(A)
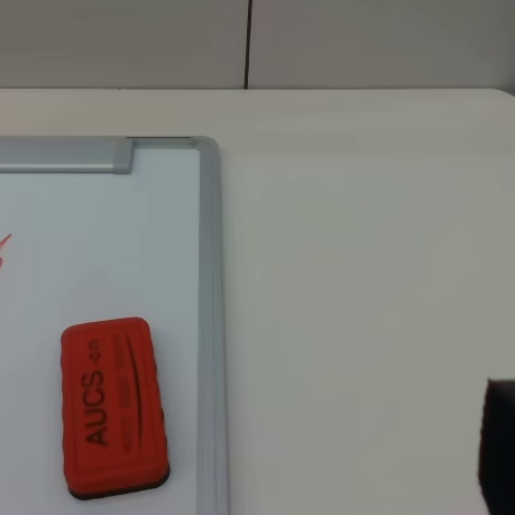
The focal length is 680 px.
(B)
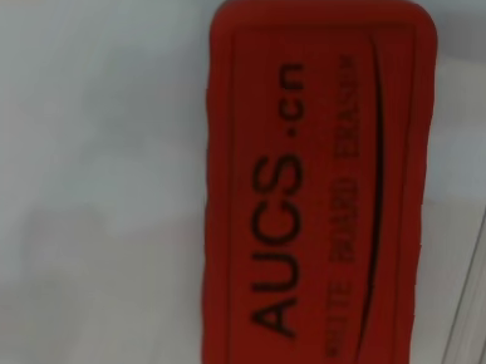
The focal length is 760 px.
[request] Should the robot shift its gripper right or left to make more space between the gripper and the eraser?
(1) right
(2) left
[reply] 2
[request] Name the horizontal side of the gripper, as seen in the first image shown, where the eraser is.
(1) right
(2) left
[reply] 2
